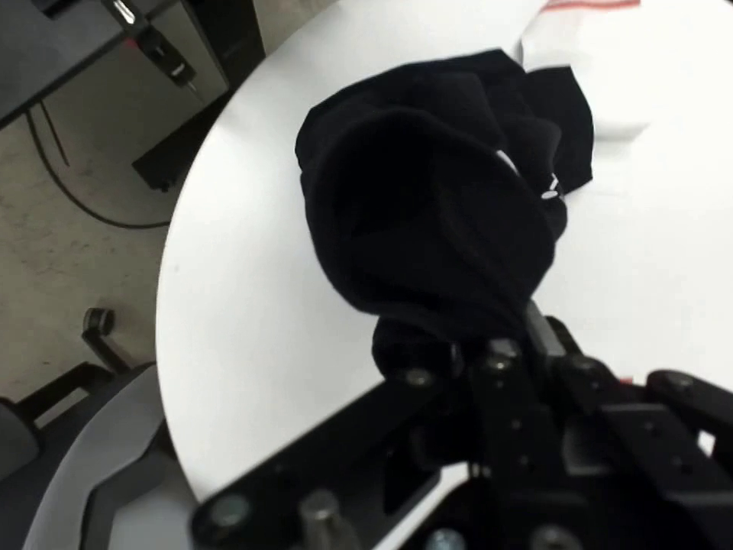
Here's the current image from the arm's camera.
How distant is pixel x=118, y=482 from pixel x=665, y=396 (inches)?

20.8 in

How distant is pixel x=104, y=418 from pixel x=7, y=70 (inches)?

16.5 in

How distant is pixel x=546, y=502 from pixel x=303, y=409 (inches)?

22.6 in

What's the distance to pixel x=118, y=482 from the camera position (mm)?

527 mm

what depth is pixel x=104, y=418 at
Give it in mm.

697 mm

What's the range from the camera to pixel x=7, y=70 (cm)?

43.8 cm

